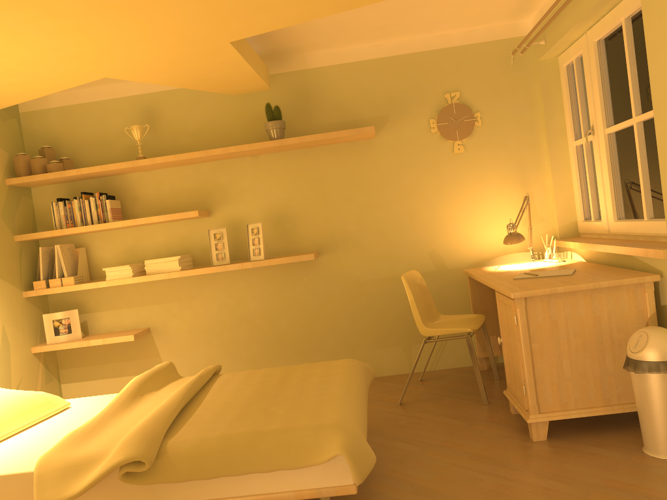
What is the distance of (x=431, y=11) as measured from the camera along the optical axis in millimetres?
3636

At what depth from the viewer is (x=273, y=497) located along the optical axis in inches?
82.3

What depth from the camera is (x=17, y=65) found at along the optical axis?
2.91 metres

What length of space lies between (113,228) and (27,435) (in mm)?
1837

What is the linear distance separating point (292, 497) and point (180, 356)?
2.47 meters

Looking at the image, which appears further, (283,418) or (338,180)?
(338,180)

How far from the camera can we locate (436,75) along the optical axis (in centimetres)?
414

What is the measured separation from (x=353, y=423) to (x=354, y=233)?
2.24m

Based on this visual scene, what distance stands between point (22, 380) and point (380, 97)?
317 centimetres

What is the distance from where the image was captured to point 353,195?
421 centimetres

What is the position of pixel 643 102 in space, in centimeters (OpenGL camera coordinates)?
(159, 76, -296)

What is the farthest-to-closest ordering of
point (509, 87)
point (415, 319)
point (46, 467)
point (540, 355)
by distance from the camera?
point (509, 87) → point (415, 319) → point (540, 355) → point (46, 467)

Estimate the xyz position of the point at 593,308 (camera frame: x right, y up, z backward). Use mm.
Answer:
(1219, -277, -2712)

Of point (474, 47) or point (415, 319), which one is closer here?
point (415, 319)

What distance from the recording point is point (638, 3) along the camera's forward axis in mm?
2832

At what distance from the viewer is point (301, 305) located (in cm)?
427

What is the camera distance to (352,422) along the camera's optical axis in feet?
6.96

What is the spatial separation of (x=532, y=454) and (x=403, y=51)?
284 cm

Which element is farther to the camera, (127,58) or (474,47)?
(474,47)

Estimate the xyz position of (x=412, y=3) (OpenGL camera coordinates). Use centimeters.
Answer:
(47, 148, -346)

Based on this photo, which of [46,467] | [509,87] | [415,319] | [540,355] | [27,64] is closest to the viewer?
[46,467]

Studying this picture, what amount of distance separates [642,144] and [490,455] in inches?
70.3

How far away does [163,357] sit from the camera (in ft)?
14.3
